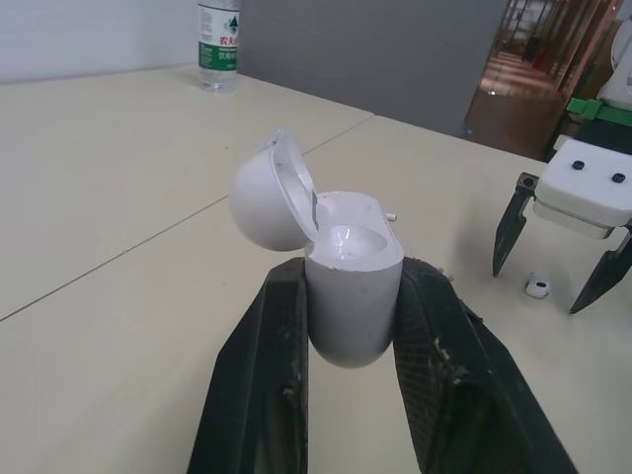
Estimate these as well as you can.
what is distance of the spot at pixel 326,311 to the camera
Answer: Around 7.9 cm.
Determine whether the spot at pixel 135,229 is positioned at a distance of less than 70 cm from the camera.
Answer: Yes.
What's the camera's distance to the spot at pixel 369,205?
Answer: Around 9.6 cm.
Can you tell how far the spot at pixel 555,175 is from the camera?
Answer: Around 21.2 cm.
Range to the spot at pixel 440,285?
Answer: Around 7.5 cm.
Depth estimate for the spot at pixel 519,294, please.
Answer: Around 29.6 cm.
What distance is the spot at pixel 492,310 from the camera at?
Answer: Around 27.4 cm.
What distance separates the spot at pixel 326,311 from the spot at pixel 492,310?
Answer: Around 23.3 cm.
